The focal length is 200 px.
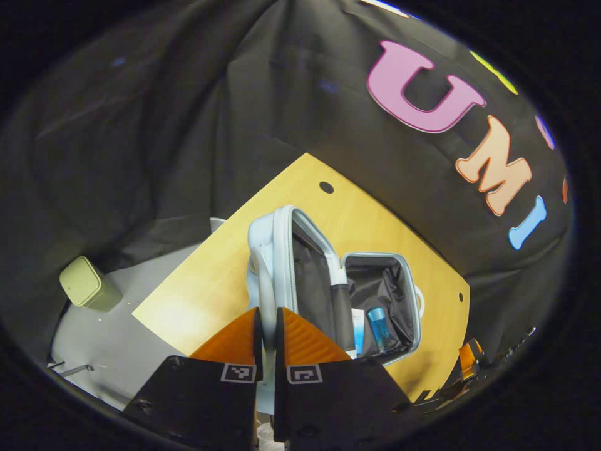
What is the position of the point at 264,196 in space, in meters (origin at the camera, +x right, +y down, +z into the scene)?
(-0.091, -0.083, 0.499)

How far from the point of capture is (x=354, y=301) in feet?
1.34

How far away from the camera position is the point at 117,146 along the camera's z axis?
0.32 m

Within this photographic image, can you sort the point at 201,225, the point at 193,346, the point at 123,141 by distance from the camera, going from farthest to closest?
the point at 201,225 > the point at 123,141 > the point at 193,346

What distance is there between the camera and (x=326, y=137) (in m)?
0.63

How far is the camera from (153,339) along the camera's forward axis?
0.57 meters

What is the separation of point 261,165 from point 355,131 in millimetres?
411

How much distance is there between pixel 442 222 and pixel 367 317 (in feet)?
1.71

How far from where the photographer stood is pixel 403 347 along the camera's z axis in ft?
1.14

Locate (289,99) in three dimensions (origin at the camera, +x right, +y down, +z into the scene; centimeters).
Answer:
(-1.9, -47.8, 54.6)

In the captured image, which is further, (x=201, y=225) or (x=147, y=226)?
(x=201, y=225)

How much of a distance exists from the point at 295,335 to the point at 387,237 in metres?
0.60

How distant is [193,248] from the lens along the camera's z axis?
90.4 centimetres

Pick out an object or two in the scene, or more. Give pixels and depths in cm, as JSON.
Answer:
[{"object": "suitcase", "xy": [382, 300], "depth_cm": 44.5}]

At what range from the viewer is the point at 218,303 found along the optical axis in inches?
11.63

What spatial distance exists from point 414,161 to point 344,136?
0.829 feet

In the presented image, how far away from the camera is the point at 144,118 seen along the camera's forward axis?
1.136 feet

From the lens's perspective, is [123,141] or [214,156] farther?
[214,156]
